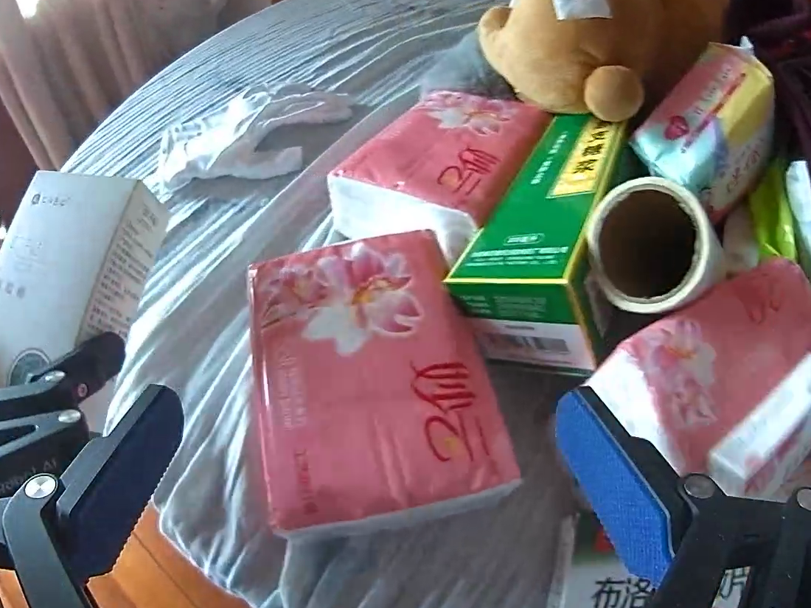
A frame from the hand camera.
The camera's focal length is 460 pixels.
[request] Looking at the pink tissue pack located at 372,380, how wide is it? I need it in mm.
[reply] It's about 85 millimeters across.
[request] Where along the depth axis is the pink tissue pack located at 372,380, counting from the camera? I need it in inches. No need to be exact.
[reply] The depth is 6 inches.
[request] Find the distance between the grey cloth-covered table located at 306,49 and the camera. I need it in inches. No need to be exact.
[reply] Roughly 17 inches.
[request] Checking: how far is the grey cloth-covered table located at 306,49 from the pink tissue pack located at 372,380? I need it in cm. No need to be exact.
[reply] About 39 centimeters.
